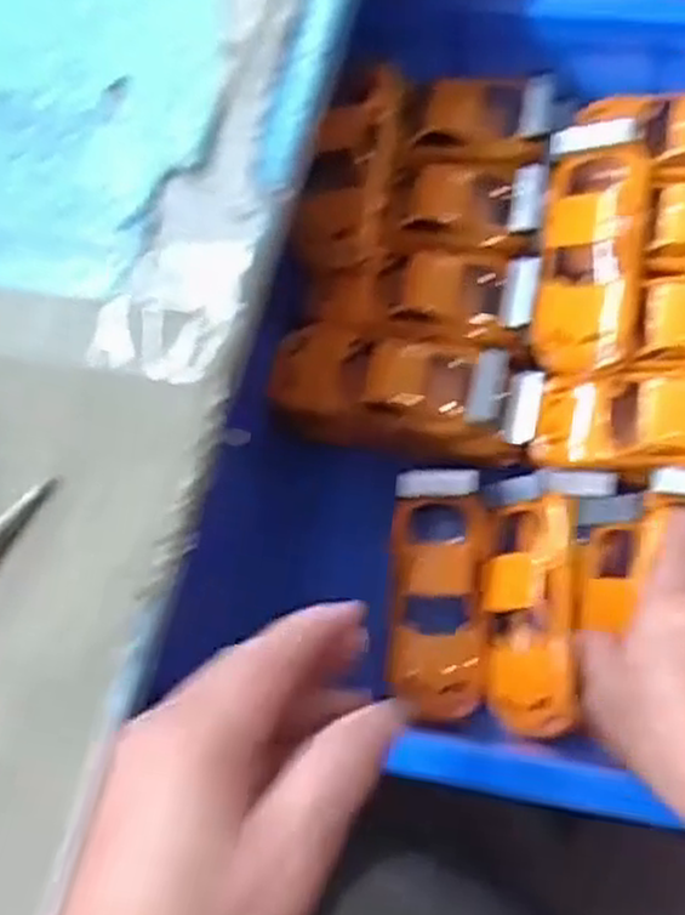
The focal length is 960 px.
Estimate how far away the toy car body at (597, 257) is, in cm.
52.9
